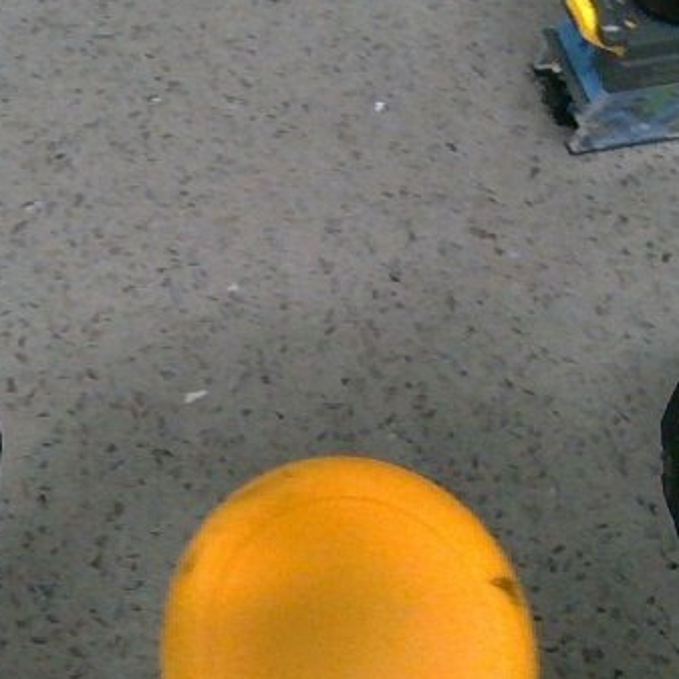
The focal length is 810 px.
From the end effector fingertips to the yellow cap at pixel (339, 591) it is 0.027 m.
